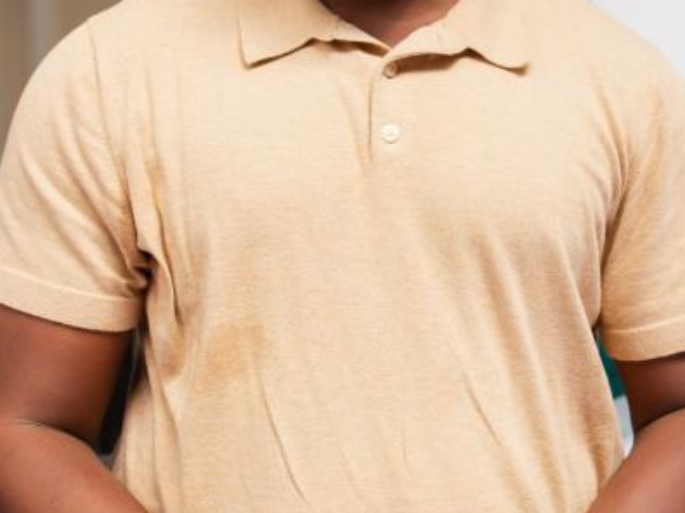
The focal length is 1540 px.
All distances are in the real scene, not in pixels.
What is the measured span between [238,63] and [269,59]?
0.03 m

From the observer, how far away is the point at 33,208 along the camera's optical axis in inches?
49.9

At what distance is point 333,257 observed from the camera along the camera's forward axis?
4.10 ft

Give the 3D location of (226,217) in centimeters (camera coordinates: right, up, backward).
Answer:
(-9, 3, -125)

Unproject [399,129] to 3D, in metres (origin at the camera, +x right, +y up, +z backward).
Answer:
(0.05, 0.10, -1.25)

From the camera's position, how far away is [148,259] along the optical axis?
1303 mm

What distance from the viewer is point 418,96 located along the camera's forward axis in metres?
1.27

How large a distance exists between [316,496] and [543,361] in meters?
0.22

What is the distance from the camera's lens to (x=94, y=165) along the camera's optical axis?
4.13ft

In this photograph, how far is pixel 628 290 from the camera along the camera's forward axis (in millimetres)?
1348

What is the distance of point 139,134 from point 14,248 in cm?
13

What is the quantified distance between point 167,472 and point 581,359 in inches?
14.2

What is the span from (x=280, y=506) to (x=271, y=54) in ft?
1.20

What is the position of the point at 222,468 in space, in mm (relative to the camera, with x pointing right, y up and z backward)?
(-95, -172, -1290)

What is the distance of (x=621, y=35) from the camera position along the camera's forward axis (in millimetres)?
1357

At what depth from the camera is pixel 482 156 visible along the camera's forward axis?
4.12 ft

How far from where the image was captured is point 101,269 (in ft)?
4.18

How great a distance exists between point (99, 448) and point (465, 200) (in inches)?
16.7
